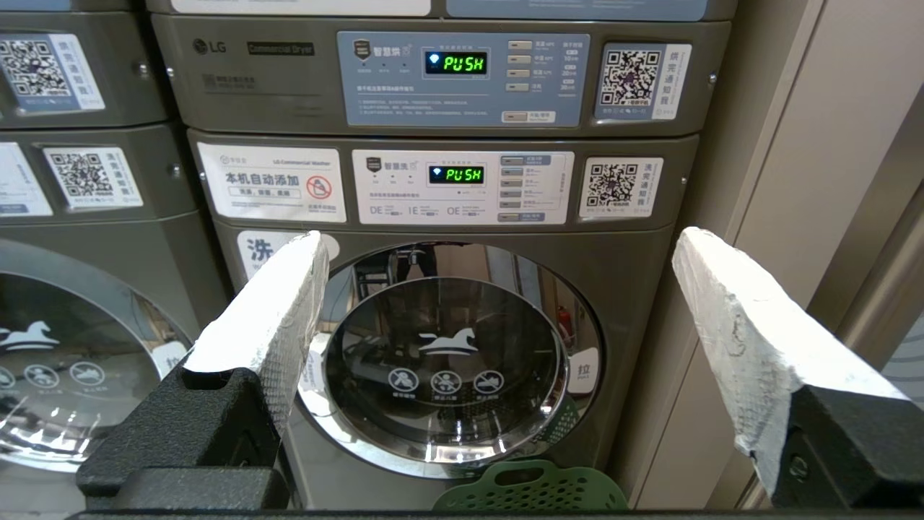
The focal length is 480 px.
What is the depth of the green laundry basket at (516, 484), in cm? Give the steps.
Physical span ≈ 31.6 cm
Opposite edges: (460, 485), (616, 484)
Span in the image = sqrt((616 - 460)^2 + (485 - 484)^2) = 156 px
Distance = focal length * physical span / span in the image = 480 * 31.6 / 156 = 97.2 cm
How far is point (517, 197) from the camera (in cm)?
63.0
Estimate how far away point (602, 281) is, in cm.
72.5
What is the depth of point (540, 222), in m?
0.653
